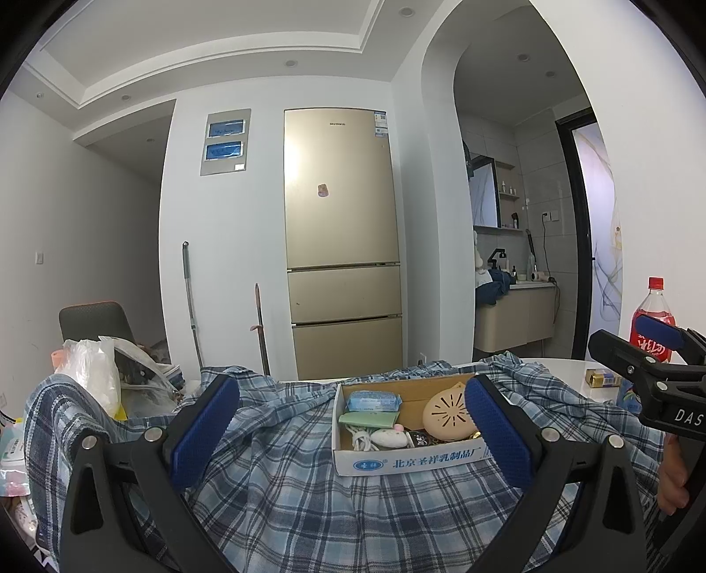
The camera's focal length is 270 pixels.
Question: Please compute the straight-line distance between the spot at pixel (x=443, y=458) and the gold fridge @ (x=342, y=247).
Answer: 105.2 cm

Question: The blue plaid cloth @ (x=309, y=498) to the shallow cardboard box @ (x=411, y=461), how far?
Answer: 11.5 cm

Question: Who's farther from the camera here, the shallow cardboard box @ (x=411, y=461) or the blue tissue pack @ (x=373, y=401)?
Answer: the blue tissue pack

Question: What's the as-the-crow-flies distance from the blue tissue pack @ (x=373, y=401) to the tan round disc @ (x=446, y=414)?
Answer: 12.1 cm

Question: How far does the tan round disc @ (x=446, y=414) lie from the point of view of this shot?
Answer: 30.2 cm

